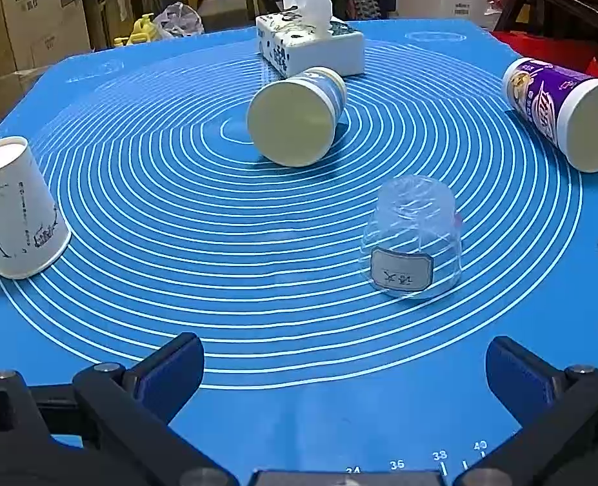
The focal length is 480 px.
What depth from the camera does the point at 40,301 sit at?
284mm

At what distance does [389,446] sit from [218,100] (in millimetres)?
402

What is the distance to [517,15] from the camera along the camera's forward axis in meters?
1.278

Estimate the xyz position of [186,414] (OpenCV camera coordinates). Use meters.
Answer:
(-0.056, 0.083, 0.222)

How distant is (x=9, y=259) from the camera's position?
291 millimetres

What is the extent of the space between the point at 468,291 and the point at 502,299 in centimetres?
2.1

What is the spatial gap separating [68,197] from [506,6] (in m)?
1.358

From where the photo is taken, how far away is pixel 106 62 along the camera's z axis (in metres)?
0.640

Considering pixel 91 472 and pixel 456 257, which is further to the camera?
pixel 456 257

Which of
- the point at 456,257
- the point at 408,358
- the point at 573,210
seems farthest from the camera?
the point at 573,210

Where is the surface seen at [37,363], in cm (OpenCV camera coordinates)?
(-15.4, 7.0, 24.6)

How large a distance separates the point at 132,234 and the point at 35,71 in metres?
0.950

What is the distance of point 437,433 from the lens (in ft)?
0.667

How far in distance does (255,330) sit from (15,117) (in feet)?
1.560

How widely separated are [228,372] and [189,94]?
369 millimetres

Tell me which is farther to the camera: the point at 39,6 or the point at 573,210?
the point at 39,6

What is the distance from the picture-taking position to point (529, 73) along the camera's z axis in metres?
0.385

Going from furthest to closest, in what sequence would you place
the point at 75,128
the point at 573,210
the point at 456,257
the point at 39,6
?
1. the point at 39,6
2. the point at 75,128
3. the point at 573,210
4. the point at 456,257

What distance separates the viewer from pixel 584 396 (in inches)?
3.06

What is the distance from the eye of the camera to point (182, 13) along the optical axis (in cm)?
184.5

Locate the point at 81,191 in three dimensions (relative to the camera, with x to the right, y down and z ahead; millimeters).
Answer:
(-186, -42, 380)

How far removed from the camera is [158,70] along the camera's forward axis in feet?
1.928

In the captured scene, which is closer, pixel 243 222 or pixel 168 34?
pixel 243 222
